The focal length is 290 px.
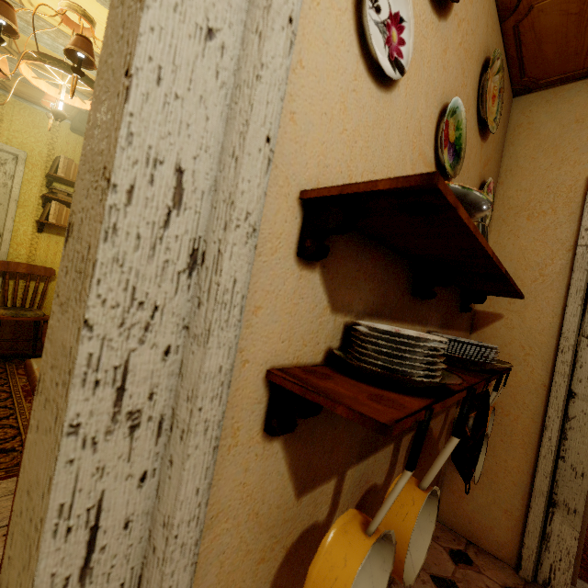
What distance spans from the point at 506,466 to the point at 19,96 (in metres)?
5.61

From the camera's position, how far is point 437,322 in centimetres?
146

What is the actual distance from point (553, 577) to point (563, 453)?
2.16 feet

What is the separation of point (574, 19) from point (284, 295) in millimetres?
2136

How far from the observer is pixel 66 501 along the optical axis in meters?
0.39

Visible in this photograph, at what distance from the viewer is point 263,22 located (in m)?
0.46

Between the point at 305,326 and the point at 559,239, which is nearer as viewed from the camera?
the point at 305,326

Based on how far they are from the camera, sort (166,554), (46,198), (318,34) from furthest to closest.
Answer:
1. (46,198)
2. (318,34)
3. (166,554)

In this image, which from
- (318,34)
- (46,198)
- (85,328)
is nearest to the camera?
(85,328)

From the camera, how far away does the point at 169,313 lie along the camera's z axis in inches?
17.9

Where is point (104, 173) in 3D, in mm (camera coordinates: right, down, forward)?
(-259, -165, 402)

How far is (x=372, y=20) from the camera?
2.38 ft

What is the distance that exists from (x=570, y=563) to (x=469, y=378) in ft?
5.09

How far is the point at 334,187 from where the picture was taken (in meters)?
0.57

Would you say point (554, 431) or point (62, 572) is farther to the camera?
point (554, 431)

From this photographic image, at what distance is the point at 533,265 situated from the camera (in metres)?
1.82

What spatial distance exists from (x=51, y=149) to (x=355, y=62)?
4308mm

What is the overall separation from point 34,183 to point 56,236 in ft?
2.06

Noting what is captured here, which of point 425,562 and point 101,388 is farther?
point 425,562

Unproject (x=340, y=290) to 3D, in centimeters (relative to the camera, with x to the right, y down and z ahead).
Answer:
(13, -1, 80)

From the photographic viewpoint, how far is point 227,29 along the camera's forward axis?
0.46 m

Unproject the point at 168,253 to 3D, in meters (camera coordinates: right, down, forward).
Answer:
(-0.19, -0.06, 0.44)

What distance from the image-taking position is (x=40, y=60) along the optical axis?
5.80 ft
